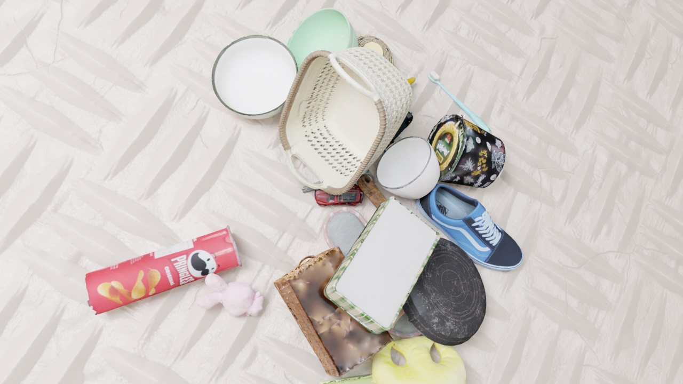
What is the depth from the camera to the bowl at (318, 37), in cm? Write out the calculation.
Opposite edges: (287, 46), (350, 24)
True span parallel to the image plane ≈ 12.7 cm
Apparent span = √((350 − 287)² + (46 − 24)²) = 67 px
Focal length ≈ 490 px
Depth = focal length × true span ÷ apparent span = 490 × 12.7 ÷ 67 = 92.9 cm
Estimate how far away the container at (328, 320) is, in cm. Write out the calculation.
Opposite edges: (302, 259), (363, 361)
True span parallel to the image plane ≈ 20.0 cm
Apparent span = √((363 − 302)² + (361 − 259)²) = 119 px
Depth = focal length × true span ÷ apparent span = 490 × 20.0 ÷ 119 = 82.4 cm
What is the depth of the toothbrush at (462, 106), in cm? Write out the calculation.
Opposite edges: (429, 73), (489, 132)
True span parallel to the image plane ≈ 17.6 cm
Apparent span = √((489 − 429)² + (132 − 73)²) = 84 px
Depth = focal length × true span ÷ apparent span = 490 × 17.6 ÷ 84 = 102.7 cm
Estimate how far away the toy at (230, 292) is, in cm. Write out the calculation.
Opposite edges: (204, 282), (263, 300)
True span parallel to the image plane ≈ 10.2 cm
Apparent span = √((263 − 204)² + (300 − 282)²) = 62 px
Depth = focal length × true span ÷ apparent span = 490 × 10.2 ÷ 62 = 80.6 cm
